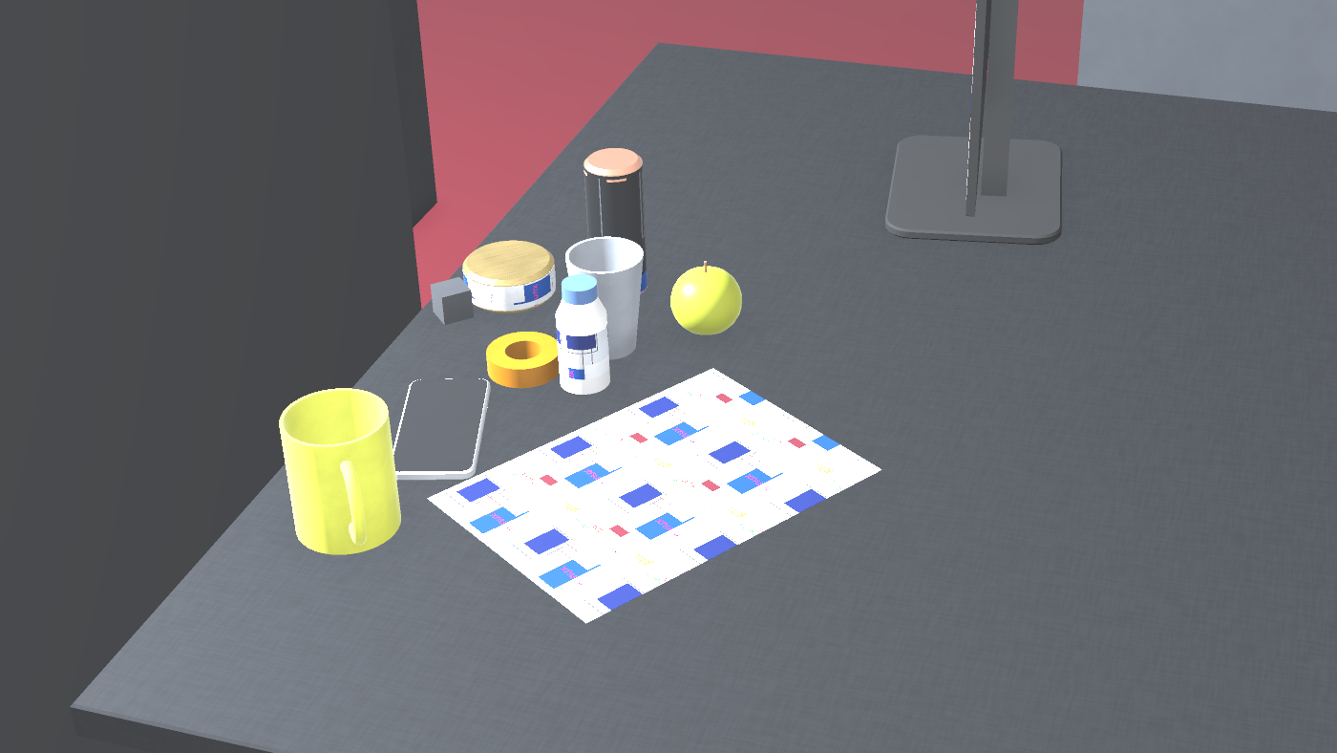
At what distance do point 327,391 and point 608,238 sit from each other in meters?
0.331

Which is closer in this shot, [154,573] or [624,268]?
[624,268]

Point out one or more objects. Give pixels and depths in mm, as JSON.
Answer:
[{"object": "cup", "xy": [612, 285], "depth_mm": 1727}]

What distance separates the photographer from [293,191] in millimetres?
2344

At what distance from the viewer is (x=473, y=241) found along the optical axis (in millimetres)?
3504

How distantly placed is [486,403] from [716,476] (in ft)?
0.725

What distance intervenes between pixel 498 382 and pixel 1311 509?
2.226 ft

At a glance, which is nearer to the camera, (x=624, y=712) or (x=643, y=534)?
(x=624, y=712)

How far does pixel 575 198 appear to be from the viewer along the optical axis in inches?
80.67

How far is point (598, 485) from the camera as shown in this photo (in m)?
1.609

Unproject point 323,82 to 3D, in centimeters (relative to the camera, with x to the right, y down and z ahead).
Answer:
(-40.6, -34.6, 237.3)

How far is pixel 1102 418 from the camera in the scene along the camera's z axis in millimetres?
1671

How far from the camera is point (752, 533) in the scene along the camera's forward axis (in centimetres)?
154.8

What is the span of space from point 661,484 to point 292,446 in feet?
0.972

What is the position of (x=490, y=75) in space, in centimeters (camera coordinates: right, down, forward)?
(-36.5, -61.7, 412.8)

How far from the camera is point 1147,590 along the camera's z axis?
58.03 inches

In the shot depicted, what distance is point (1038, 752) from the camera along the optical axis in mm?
1331

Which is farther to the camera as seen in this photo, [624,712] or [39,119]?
[39,119]
